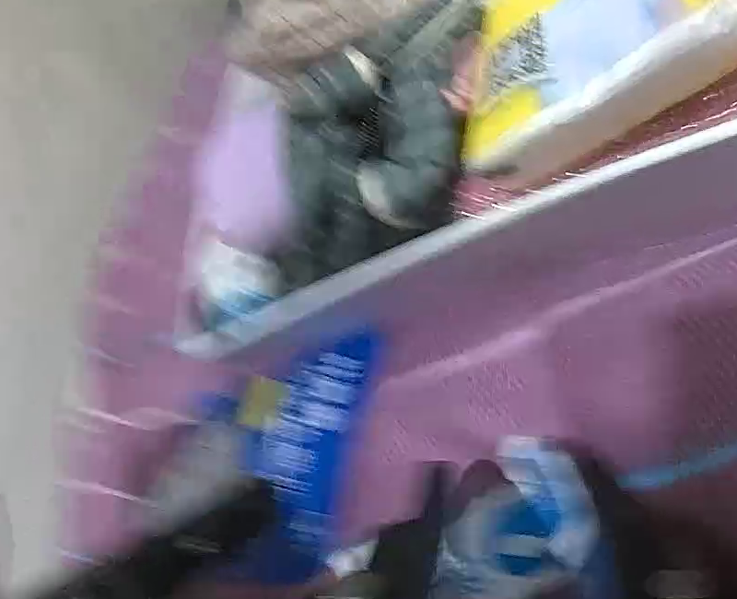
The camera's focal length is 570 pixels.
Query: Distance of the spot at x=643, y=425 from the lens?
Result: 9.0 centimeters
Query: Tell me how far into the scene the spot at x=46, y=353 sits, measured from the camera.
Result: 49.5 centimeters
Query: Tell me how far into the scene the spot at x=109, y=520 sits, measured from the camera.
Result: 26.4 centimeters
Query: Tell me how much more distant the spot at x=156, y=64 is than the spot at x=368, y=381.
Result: 51.8 centimeters
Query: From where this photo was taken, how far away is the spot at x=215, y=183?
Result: 22.7 centimeters
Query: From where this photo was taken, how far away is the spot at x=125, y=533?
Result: 24.8 centimeters
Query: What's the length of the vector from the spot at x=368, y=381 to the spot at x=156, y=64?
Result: 69.0 centimeters
